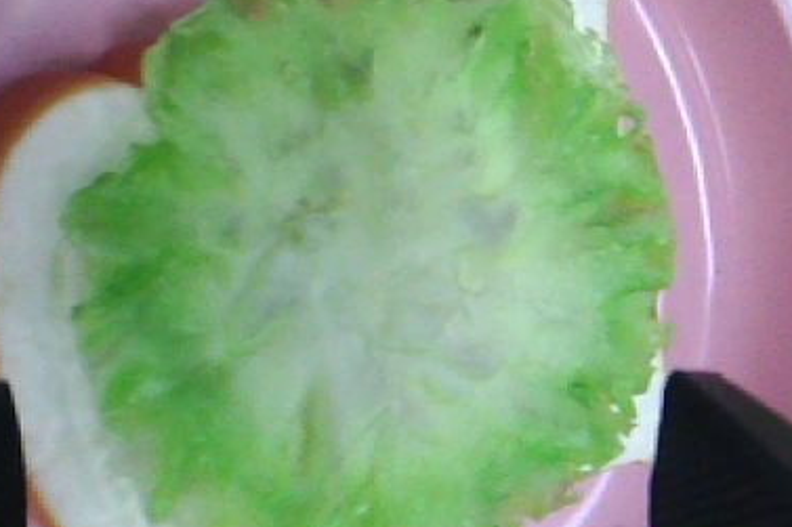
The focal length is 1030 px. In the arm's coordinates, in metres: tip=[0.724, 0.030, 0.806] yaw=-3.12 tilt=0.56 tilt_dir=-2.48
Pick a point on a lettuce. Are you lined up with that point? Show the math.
Lettuce: at (374, 265)
Where the gripper would land: (197, 368)
Error right in the image ≈ 0.032 m
Error up in the image ≈ 0.015 m
Image right, in the arm's axes = (cos(yaw), sin(yaw)) = (cos(-3.12), sin(-3.12)) = (-1.000, -0.022)
Image up, in the arm's axes = (-sin(yaw), cos(yaw)) = (0.022, -1.000)
Move = error right · image right + error up · image up = 0.032 · (-1.000, -0.022) + 0.015 · (0.022, -1.000) = (-0.032, -0.016) m
New position = tip + move = (0.724, 0.030) + (-0.032, -0.016) = (0.692, 0.014) m
Distance to move = √((-0.032)² + (-0.016)²) = 0.036 m
Lined up (within 0.02 m)? 0.036 ≥ 0.02, so no
